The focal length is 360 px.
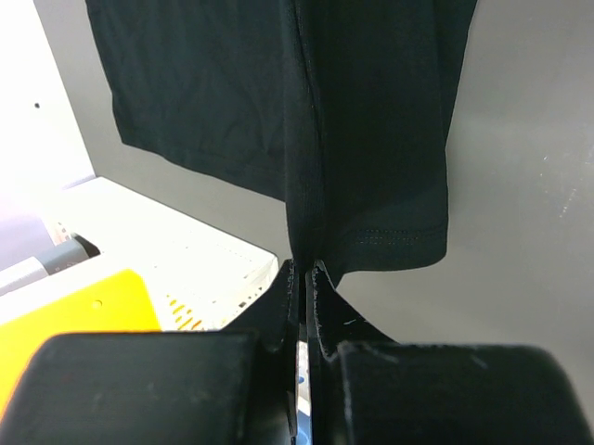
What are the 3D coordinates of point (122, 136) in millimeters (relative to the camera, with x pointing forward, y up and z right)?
(392, 94, -195)

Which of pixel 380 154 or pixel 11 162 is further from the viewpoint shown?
pixel 11 162

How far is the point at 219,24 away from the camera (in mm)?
254

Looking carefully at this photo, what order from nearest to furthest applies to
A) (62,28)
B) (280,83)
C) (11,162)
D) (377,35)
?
(377,35), (280,83), (62,28), (11,162)

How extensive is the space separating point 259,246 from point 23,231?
34.8 cm

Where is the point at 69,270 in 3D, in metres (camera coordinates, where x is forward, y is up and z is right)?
(0.350, -0.046, -0.227)

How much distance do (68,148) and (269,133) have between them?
14.21 inches

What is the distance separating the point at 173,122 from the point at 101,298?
0.18m

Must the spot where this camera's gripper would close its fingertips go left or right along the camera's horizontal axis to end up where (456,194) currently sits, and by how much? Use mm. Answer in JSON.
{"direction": "right", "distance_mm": 88}

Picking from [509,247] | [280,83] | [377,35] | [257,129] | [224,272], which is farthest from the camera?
[224,272]

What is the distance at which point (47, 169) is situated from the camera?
0.47 meters

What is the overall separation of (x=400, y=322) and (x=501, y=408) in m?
0.27

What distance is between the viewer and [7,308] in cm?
31.7

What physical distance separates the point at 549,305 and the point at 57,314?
39.3 centimetres

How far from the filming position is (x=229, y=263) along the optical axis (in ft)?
1.10

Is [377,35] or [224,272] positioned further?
[224,272]

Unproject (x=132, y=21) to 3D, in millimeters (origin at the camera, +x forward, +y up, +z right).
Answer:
(309, 174, -146)

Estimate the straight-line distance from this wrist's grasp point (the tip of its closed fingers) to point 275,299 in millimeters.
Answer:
49

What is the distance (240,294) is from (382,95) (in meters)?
0.20

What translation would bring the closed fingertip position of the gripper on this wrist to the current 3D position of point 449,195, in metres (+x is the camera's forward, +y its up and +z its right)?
(0.062, 0.035, 0.085)

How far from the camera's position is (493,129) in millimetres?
181

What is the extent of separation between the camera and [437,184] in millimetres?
204

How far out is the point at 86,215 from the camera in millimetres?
420

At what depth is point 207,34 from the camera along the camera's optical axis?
10.43 inches

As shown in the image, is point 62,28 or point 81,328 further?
point 62,28

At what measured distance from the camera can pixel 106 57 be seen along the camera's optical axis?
0.35 metres

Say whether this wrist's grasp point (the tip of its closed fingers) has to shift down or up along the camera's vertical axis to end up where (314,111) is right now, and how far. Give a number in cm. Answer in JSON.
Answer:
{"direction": "up", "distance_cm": 6.6}
